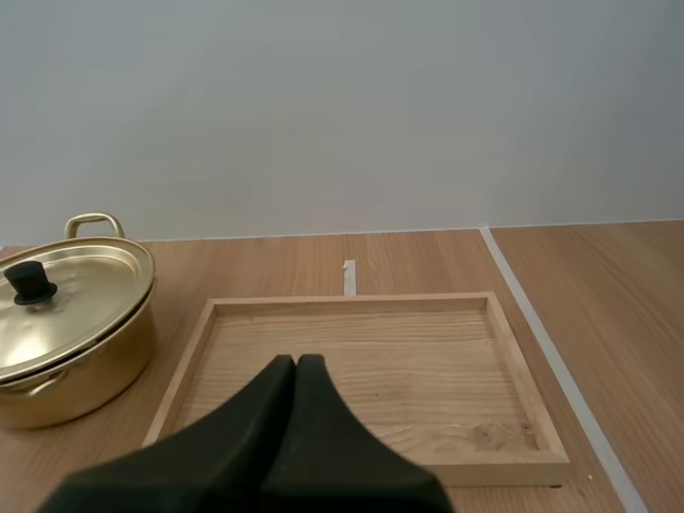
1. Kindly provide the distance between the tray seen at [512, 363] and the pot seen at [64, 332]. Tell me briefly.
Straight line: 31.9 cm.
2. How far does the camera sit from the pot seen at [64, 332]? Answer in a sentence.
It's roughly 28.0 cm from the lens.
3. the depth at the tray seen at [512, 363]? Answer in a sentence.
Its depth is about 30.9 cm.
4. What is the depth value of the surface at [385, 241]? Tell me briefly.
Roughly 49.5 cm from the viewpoint.
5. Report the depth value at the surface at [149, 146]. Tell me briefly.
44.9 cm.
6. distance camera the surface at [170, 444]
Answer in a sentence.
Its depth is about 6.3 cm.
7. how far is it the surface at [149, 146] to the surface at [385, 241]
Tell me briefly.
About 28.4 cm.
